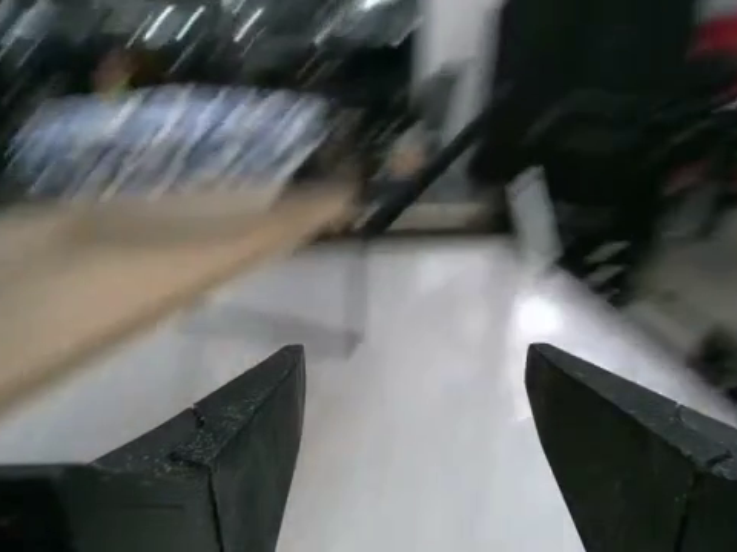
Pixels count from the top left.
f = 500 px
The Euclidean distance from the spot at (611,434) to the table near (76,292) measures 23.3 cm.
The depth at the table near (76,292) is 23.0 cm.
The distance from the camera to the spot at (619,492) comes out to 7.2 cm.
The spot at (126,376) has a depth from the camera of 41.3 cm.
From the viewpoint of this photo, the spot at (66,128) is 28.0 cm away.
Looking through the camera, the spot at (542,243) is about 73.6 cm away.
